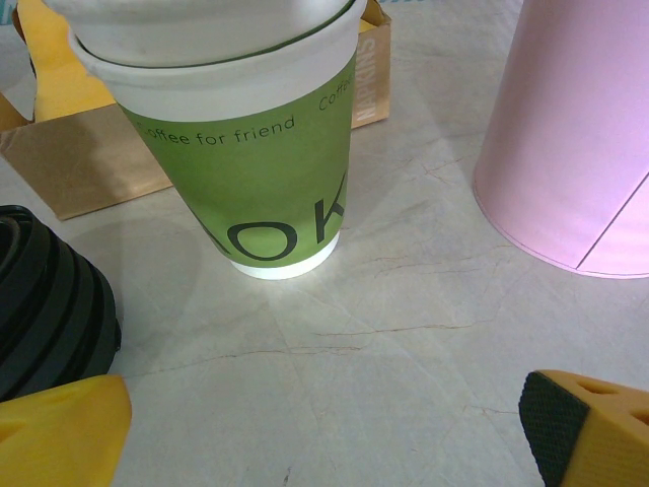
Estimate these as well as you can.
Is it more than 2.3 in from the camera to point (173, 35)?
Yes.
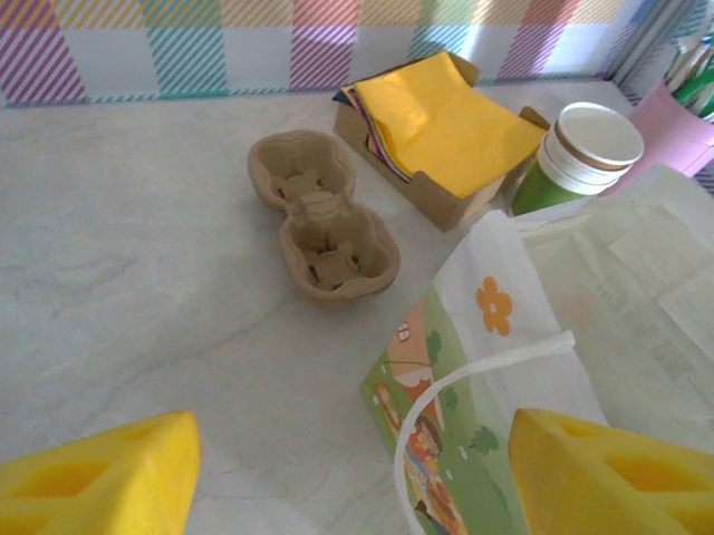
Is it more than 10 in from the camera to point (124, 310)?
Yes.
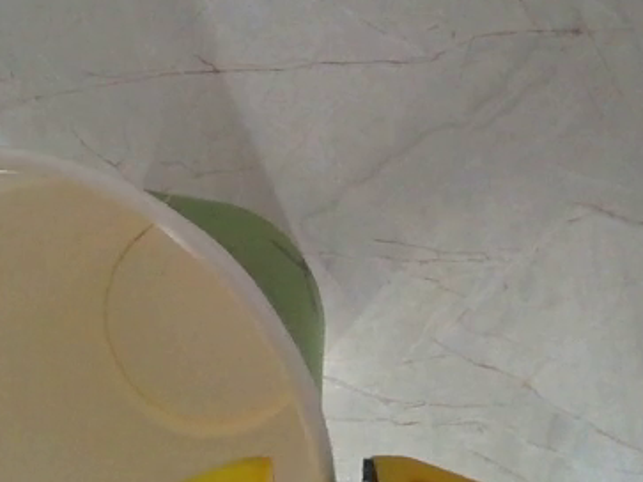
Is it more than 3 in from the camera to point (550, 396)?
Yes.
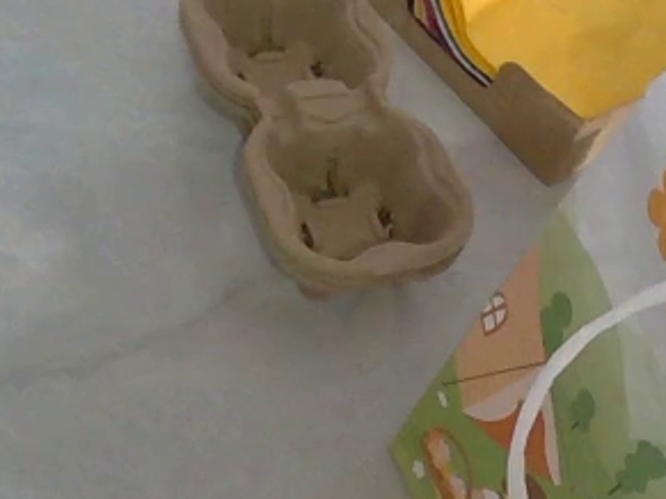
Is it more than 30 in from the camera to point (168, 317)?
No.
